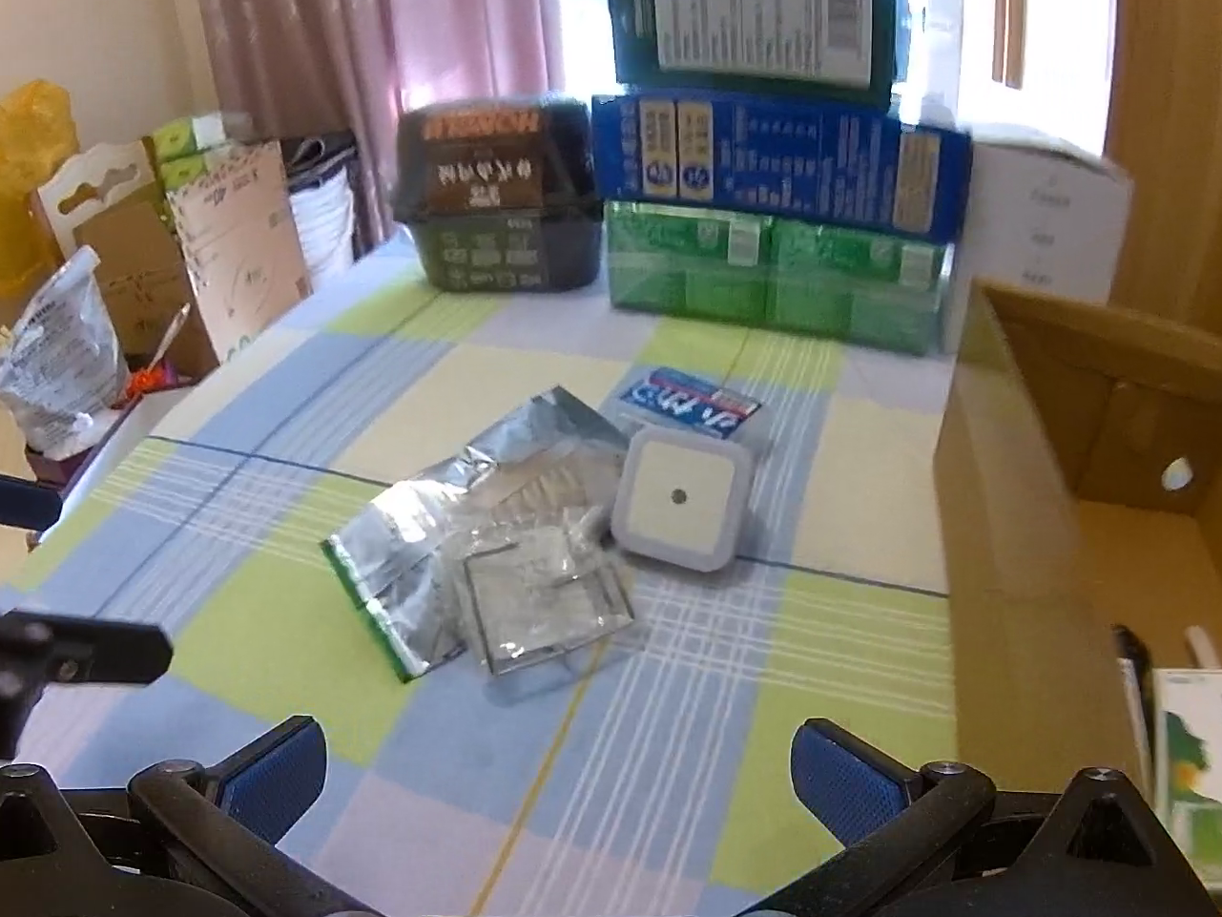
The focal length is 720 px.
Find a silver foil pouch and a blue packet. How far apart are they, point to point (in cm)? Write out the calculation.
Silver foil pouch: pixel (409, 542), depth ~ 32.3 cm
Blue packet: pixel (691, 404), depth ~ 39.8 cm
Difference across the image ~ 16.5 cm
Depth difference = 39.8 - 32.3 = 7.5 cm
Total distance = sqrt(difference across the image**2 + depth difference**2) = sqrt(16.5**2 + 7.5**2) = 18.1 cm
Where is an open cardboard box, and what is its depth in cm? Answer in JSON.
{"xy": [1029, 504], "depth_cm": 20.9}
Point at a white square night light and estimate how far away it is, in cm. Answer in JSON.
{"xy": [681, 499], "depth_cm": 33.8}
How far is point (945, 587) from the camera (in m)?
0.322
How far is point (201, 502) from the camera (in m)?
0.424
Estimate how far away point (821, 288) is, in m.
0.469
